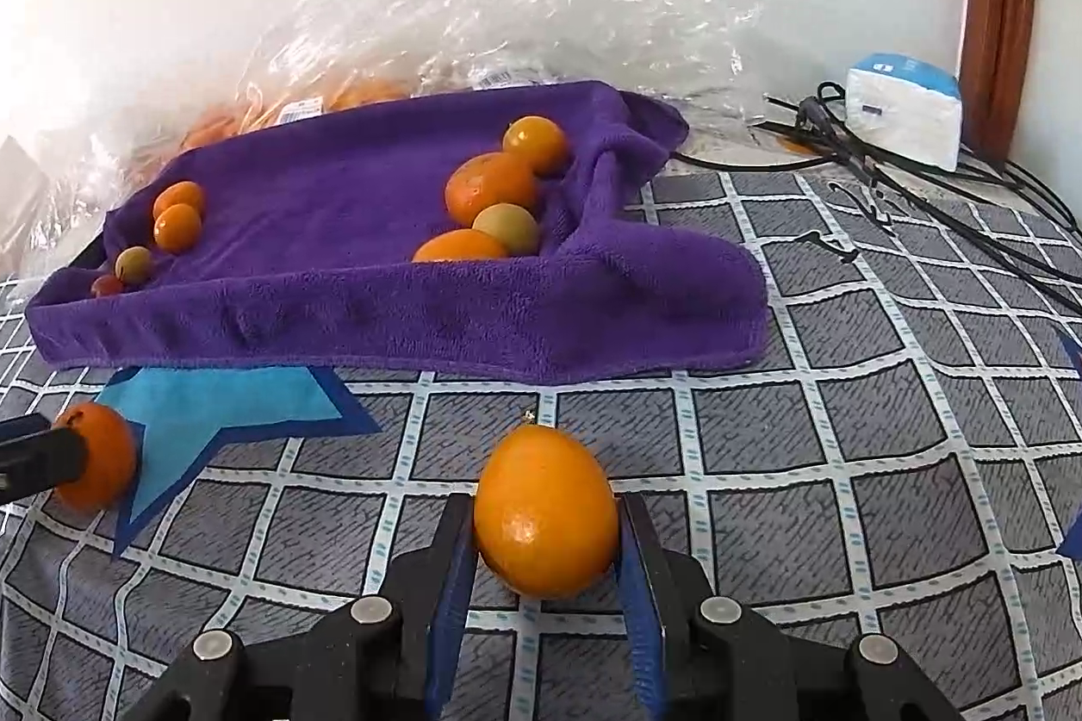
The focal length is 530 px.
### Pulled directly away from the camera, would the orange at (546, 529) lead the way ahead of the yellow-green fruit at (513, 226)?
No.

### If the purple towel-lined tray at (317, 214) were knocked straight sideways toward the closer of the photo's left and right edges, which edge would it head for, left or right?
Left.

